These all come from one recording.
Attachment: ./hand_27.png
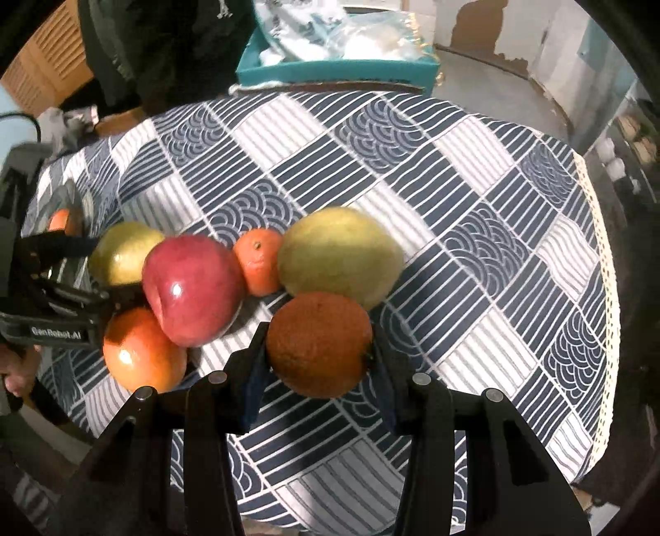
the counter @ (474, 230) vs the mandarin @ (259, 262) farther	counter
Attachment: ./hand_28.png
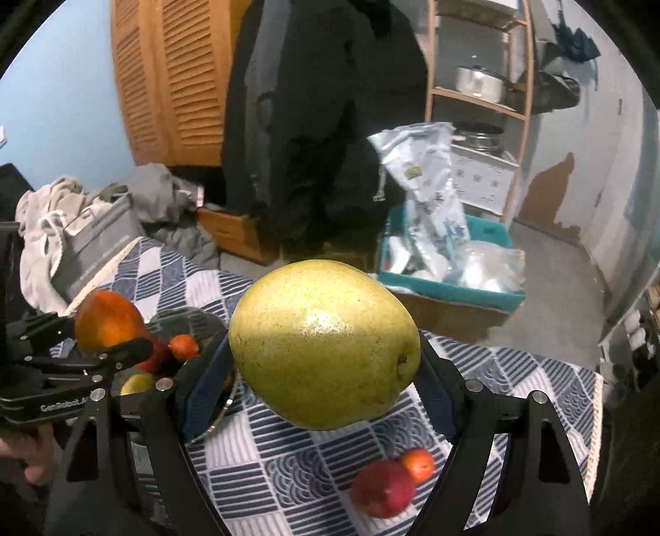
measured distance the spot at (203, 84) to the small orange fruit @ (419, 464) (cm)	98.7
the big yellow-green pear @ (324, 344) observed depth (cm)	8.3
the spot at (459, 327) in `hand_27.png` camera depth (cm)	17.1
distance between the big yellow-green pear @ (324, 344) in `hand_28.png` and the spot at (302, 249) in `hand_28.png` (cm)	83.0
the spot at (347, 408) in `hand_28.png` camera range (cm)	8.3
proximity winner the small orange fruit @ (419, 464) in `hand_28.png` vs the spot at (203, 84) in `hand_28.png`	small orange fruit @ (419, 464) in `hand_28.png`
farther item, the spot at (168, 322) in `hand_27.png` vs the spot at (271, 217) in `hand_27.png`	spot at (271, 217) in `hand_27.png`
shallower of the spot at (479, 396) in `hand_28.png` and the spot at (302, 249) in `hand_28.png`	spot at (479, 396) in `hand_28.png`
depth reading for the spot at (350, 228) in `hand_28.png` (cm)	70.3
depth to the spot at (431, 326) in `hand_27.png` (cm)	17.4
